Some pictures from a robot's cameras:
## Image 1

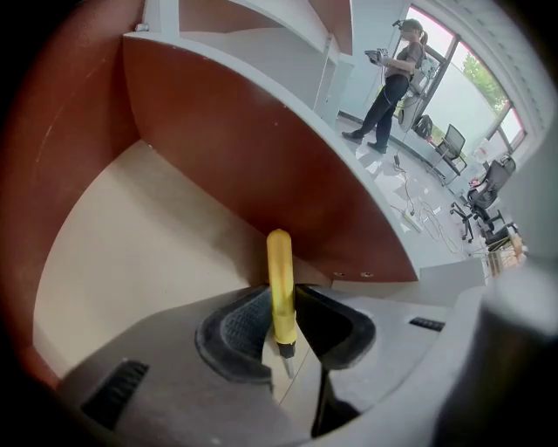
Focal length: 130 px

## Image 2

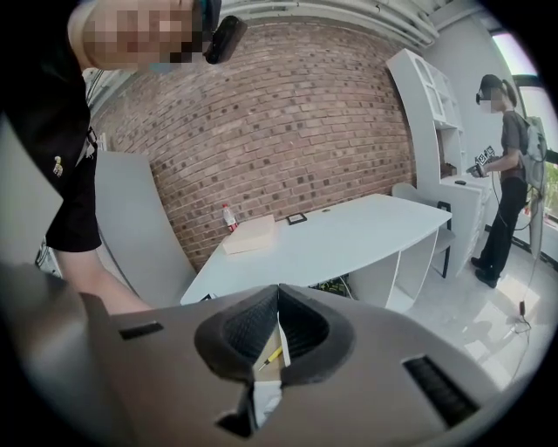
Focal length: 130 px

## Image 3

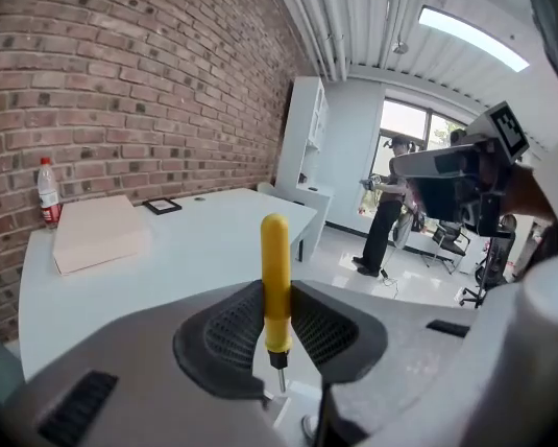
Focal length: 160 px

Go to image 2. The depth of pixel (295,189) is 0.891 m.
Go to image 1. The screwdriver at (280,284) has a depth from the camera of 0.096 m.
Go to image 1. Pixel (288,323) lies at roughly 0.095 m from the camera.
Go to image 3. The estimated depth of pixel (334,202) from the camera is 2.733 m.
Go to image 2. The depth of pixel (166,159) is 0.730 m.
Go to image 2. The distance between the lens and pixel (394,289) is 0.745 m.
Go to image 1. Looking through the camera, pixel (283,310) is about 0.095 m away.
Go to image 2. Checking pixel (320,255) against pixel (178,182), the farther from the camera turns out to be pixel (178,182).
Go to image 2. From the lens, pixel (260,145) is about 0.785 m away.
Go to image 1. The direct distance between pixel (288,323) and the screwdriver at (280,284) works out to 0.039 m.
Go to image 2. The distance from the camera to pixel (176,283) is 0.700 m.
